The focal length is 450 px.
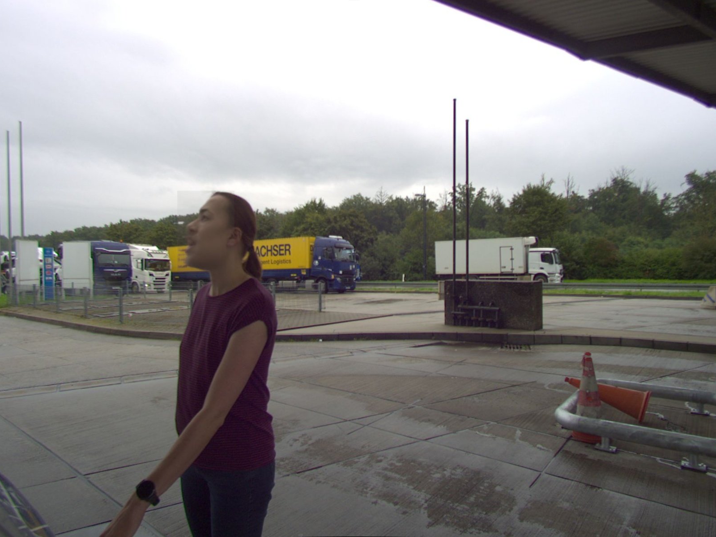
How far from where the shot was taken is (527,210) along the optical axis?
43.3m

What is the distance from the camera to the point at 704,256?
35.5 meters

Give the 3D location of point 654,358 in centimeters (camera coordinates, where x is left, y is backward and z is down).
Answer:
(-477, -719, 140)

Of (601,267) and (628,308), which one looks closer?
(628,308)

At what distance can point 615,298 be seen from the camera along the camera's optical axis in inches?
883

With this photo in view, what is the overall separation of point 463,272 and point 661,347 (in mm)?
30112

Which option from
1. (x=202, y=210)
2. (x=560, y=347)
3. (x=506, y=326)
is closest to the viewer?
(x=202, y=210)

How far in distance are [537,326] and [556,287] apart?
2047cm

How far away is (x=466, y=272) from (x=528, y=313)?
28822mm

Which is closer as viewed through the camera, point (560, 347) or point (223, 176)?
point (223, 176)

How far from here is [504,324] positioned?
9885mm

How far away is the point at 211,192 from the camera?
1308 millimetres

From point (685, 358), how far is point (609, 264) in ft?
127

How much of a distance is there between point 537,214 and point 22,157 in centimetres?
3990

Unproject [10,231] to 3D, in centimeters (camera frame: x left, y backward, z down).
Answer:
(2088, -2674, -218)

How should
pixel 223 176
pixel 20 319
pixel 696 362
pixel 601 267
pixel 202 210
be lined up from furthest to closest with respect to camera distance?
pixel 601 267
pixel 20 319
pixel 696 362
pixel 202 210
pixel 223 176

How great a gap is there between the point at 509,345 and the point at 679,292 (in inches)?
760

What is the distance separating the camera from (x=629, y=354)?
769 cm

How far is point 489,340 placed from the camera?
929 centimetres

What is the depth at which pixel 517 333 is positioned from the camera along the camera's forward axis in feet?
30.3

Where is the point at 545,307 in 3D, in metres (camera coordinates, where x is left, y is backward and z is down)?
(-4.15, -9.91, 0.84)

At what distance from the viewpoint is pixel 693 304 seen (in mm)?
18724

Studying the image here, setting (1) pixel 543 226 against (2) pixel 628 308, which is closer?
(2) pixel 628 308
